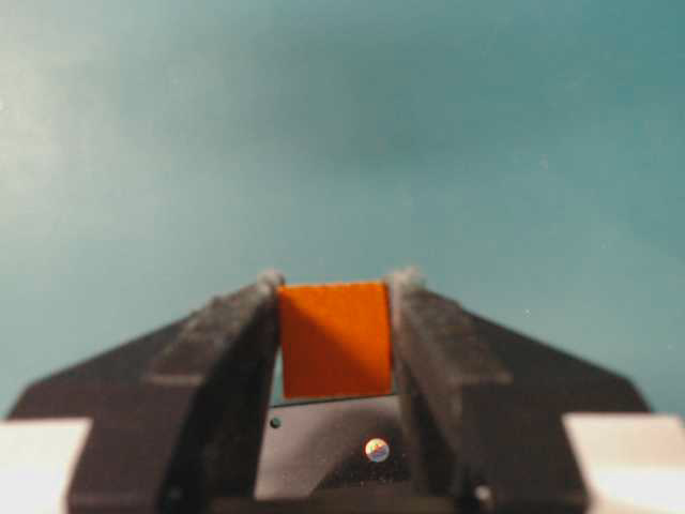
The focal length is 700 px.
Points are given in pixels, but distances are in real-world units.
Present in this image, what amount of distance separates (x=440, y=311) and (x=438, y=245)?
0.22 metres

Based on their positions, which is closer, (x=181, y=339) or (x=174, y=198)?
(x=181, y=339)

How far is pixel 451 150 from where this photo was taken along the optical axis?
34.0cm

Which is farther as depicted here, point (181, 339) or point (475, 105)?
point (475, 105)

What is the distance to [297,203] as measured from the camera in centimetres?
34.2

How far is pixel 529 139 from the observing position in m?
0.34

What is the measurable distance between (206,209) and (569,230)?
0.583ft

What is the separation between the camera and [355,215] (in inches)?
13.40

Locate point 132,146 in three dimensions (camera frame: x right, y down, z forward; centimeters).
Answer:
(-10.3, -6.0, 34.7)

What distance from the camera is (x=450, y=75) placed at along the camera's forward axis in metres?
0.34

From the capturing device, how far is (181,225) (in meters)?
0.34

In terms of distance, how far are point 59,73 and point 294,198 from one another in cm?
13.6

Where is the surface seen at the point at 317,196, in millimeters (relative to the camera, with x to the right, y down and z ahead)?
(-10, -34, 342)

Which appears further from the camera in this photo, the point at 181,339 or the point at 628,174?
the point at 628,174

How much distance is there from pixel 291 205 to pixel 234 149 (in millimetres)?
40

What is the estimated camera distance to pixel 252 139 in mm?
345

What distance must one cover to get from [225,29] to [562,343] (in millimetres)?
226

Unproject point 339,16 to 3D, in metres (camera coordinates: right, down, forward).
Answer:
(0.001, -0.124, 0.345)

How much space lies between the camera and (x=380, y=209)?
340 mm

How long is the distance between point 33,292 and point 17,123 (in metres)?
0.09

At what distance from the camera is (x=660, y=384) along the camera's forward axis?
330 mm
